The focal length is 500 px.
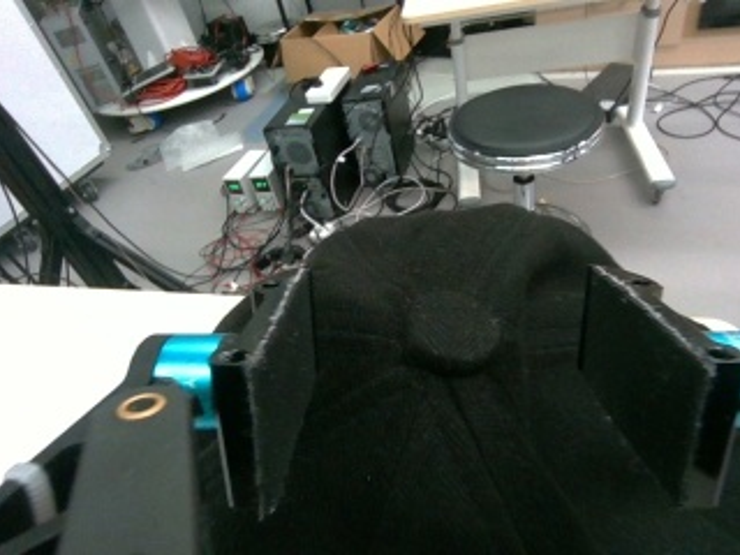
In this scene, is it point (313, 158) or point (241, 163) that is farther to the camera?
point (241, 163)

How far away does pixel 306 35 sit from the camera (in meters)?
2.55

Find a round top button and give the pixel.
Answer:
[452, 329]

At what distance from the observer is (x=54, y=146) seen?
6.782ft

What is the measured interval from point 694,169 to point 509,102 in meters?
0.86

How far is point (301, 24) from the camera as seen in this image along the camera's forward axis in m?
2.60

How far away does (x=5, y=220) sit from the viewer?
6.084ft

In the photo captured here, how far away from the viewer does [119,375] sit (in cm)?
49.2

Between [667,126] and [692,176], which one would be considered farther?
[667,126]

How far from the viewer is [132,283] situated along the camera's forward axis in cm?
165.6

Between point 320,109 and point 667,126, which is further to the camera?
point 667,126

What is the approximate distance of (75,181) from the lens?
7.018ft

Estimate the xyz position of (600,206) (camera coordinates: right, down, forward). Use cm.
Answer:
(70.3, -21.5, 149.3)

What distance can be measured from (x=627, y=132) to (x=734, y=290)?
74.2 cm

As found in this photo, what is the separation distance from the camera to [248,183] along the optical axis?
1794 millimetres

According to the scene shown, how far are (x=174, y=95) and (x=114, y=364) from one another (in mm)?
2433

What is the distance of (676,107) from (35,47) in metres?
2.43

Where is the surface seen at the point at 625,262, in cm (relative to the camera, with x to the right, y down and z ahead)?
(68.3, -4.0, 130.2)
